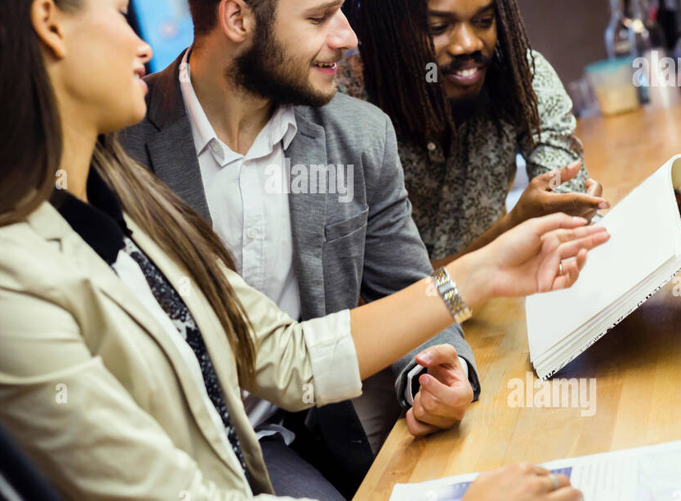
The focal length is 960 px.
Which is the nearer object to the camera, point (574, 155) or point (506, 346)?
point (506, 346)

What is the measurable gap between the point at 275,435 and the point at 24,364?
615mm

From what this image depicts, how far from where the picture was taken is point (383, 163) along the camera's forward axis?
4.45 ft

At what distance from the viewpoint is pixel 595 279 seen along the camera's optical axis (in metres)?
1.10

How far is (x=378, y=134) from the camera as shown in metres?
1.36

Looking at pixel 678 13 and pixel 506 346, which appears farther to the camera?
pixel 678 13

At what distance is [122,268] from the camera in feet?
2.93

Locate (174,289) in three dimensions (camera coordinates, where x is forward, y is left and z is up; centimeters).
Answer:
(94, 16, -4)

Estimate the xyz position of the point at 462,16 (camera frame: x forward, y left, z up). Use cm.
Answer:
(152, -19, 37)

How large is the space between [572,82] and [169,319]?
64.3 inches

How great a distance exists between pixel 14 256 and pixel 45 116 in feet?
0.38

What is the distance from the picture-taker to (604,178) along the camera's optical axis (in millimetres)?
1796

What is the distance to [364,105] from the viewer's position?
139cm

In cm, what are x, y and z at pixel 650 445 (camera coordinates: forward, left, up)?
(86, -27, -17)

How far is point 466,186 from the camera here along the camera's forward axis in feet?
5.34

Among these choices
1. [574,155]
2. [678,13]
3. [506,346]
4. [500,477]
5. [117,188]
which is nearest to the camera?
[500,477]

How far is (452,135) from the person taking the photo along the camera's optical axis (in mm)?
1564

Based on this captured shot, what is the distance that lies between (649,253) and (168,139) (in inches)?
25.0

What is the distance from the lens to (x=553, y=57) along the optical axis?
2.16m

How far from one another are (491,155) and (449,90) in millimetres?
164

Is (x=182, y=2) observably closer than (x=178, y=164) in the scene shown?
No

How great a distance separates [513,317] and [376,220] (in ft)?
0.77

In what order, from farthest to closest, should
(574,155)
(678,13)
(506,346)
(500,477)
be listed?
1. (678,13)
2. (574,155)
3. (506,346)
4. (500,477)
